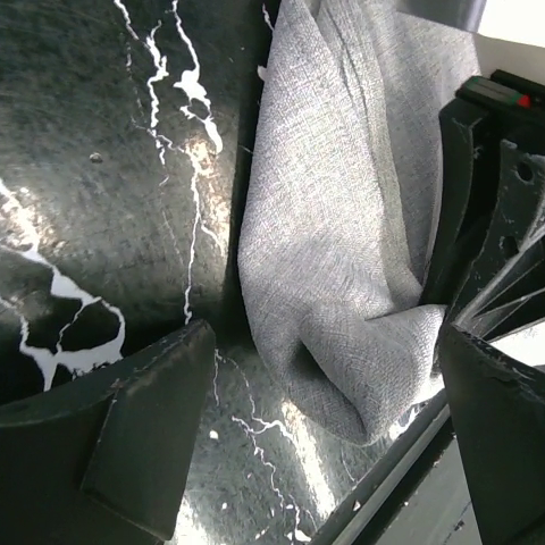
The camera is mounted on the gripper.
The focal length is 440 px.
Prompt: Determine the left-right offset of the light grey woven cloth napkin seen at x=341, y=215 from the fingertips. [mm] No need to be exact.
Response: right by 4

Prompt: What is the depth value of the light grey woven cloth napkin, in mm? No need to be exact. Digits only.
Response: 184

